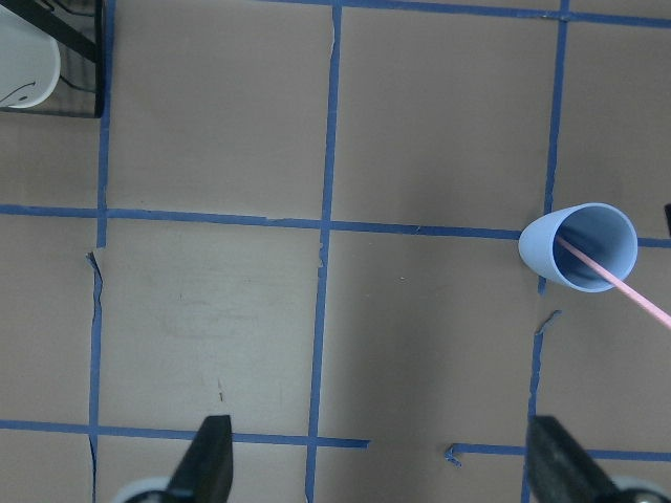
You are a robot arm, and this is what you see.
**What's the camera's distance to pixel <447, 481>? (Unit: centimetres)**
54.1 cm.

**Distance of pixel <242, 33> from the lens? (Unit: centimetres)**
51.7 cm.

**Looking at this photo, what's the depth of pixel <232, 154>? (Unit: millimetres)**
522 mm.

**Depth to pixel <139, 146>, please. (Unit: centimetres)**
52.1 cm.

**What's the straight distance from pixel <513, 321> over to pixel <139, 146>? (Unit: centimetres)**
44.8 cm.

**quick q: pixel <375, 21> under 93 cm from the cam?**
Yes.

